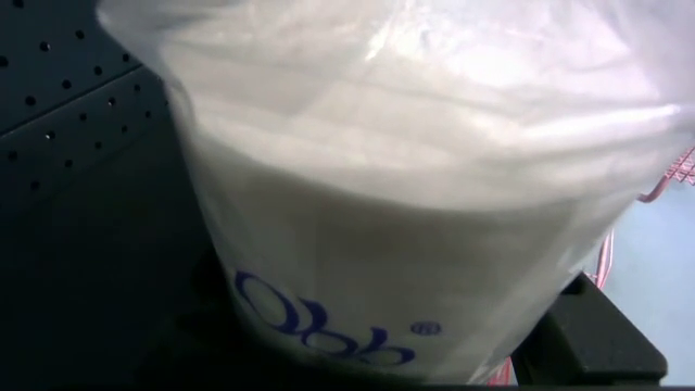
Q: please estimate depth for the spot at pixel (17, 22)
Answer in millimetres. Roughly is fine.
A: 218
Q: please estimate depth for the spot at pixel (103, 79)
Answer in millimetres. Roughly is fine.
A: 270
Q: please estimate depth for the spot at pixel (89, 143)
Answer in millimetres. Roughly is fine.
A: 269
Q: please estimate depth for the spot at pixel (35, 292)
Answer in millimetres. Roughly is fine.
A: 204
